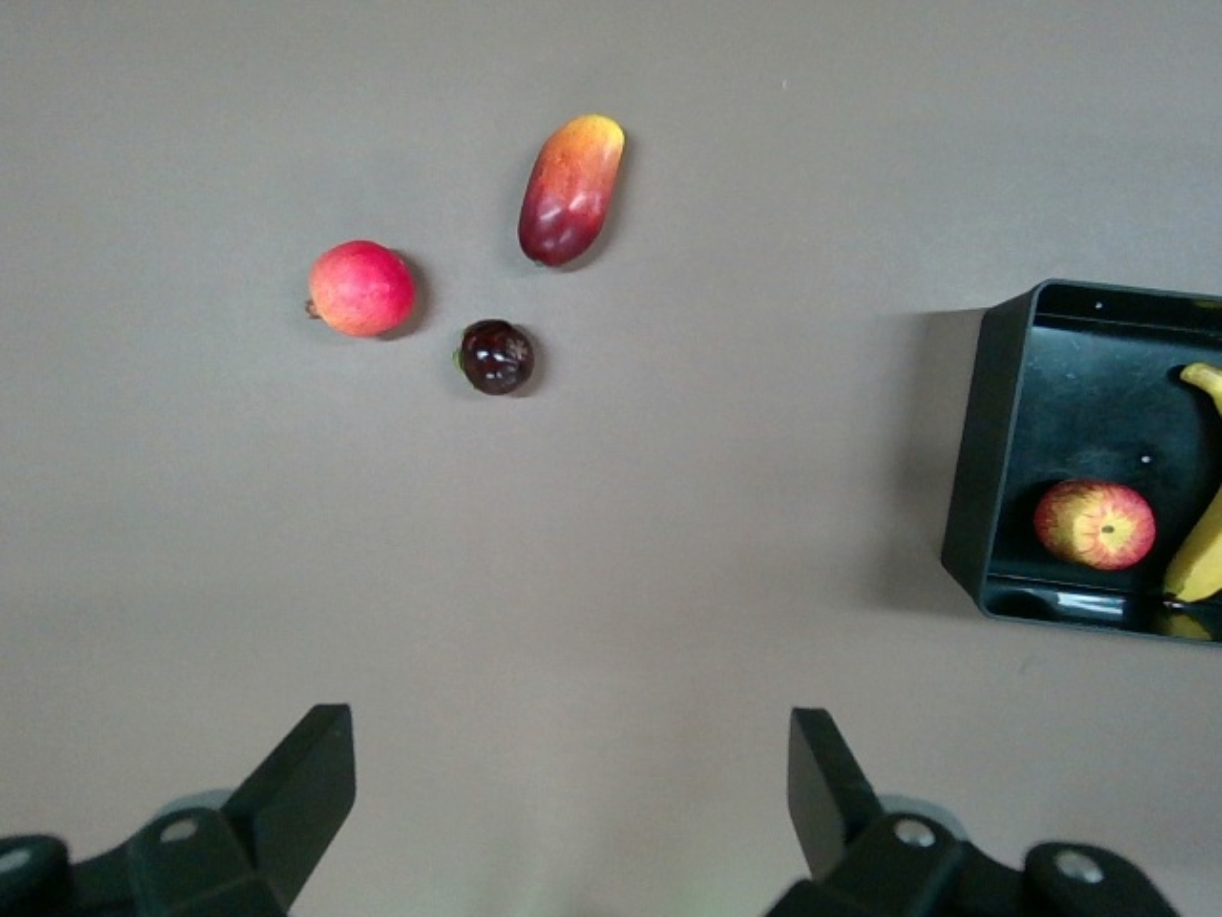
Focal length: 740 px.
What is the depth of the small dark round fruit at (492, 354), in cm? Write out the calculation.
True span ≈ 6.2 cm
Edges: (467, 329), (522, 384)
Span in pixels = √((522 - 467)² + (384 - 329)²) = 78 px
Distance = focal length · true span / span in pixels = 740 · 6.2 / 78 = 58.8 cm
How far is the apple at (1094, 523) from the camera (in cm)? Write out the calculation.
True span ≈ 6.4 cm
Edges: (1085, 564), (1105, 482)
Span in pixels = √((1105 - 1085)² + (564 - 482)²) = 84 px
Distance = focal length · true span / span in pixels = 740 · 6.4 / 84 = 56.4 cm
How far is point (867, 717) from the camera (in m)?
0.651
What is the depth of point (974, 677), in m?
0.641
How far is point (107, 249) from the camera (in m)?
0.643
